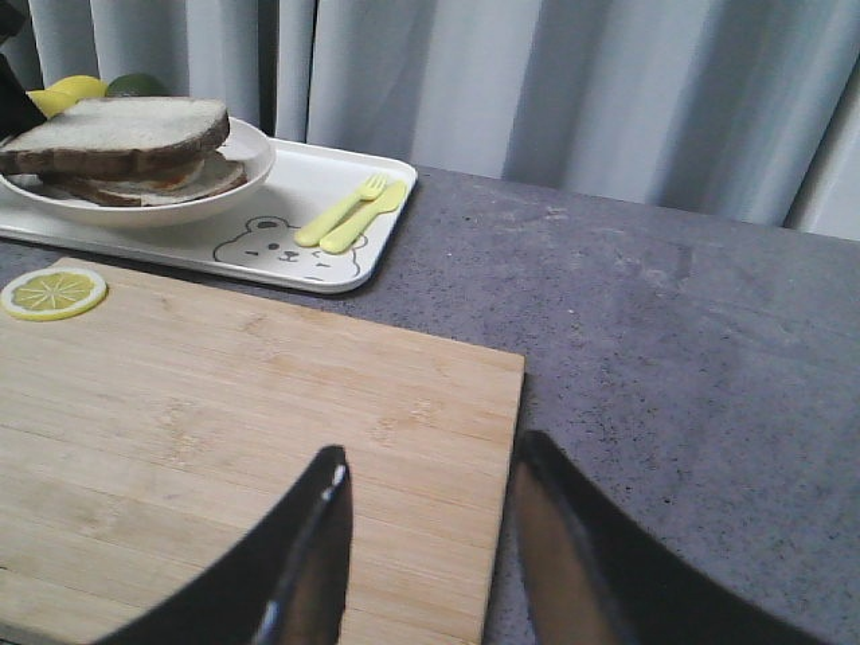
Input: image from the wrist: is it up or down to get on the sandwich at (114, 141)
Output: up
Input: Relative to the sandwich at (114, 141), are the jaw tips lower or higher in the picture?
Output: lower
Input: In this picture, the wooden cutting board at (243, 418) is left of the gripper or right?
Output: left
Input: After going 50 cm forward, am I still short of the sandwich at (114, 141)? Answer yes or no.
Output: no
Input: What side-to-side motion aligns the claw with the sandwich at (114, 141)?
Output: left by 22 cm
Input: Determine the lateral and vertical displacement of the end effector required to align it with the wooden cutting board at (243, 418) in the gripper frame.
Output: left by 10 cm; down by 11 cm
